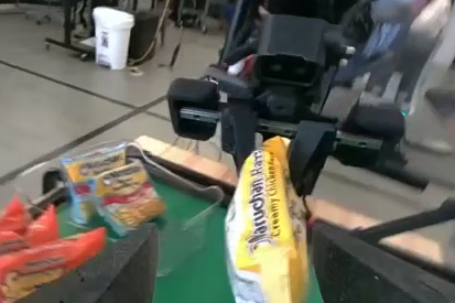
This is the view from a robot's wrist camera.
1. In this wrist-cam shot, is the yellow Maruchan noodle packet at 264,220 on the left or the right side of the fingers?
right
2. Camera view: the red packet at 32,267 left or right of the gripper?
left
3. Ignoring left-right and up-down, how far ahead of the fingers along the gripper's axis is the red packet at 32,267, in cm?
25.4 cm
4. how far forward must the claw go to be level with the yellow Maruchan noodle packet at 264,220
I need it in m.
0.039 m
